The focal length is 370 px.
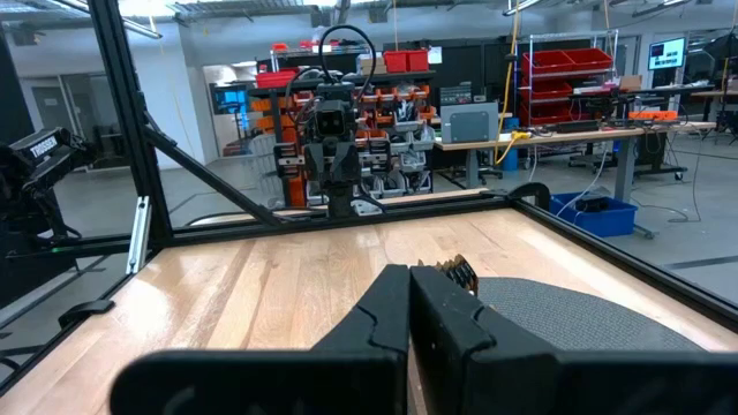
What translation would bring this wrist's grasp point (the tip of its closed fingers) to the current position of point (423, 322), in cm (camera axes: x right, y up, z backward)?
(0.2, -0.7, 2.6)

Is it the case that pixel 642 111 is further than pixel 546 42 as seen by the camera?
No

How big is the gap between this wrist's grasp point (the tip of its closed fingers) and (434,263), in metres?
0.465

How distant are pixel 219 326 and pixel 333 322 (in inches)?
5.30

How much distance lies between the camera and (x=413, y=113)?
2.068m

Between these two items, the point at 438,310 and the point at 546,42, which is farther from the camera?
the point at 546,42

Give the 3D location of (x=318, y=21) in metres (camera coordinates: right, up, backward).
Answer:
(-0.589, 2.191, -4.333)

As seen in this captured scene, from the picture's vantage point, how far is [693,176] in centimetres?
354.5

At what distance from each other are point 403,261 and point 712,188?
3.936m

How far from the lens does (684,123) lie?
2.355m

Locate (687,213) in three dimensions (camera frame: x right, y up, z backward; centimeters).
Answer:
(233.4, -3.5, -270.5)

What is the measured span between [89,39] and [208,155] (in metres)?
1.765

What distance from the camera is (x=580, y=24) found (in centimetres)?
422.1

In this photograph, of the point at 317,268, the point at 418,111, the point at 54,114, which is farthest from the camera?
the point at 54,114

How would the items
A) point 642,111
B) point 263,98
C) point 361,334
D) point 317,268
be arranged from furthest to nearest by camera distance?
point 642,111, point 263,98, point 317,268, point 361,334

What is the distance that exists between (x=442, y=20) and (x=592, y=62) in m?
1.695

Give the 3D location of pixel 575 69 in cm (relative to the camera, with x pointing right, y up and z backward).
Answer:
(191.5, 129.1, -342.9)

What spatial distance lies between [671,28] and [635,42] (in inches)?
16.24

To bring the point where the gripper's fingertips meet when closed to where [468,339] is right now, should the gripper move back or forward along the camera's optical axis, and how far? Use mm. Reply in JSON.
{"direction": "back", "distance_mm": 47}

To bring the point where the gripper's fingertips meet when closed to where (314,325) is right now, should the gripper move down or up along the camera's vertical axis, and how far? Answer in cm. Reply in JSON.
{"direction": "down", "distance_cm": 11.6}

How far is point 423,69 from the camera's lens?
2031 mm

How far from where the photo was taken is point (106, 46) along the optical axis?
1.940 feet

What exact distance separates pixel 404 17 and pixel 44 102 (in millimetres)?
4095

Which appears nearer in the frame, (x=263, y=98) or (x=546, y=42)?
(x=263, y=98)

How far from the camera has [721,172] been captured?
363.2cm

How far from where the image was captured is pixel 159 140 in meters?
0.650

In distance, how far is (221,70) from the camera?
4.341m
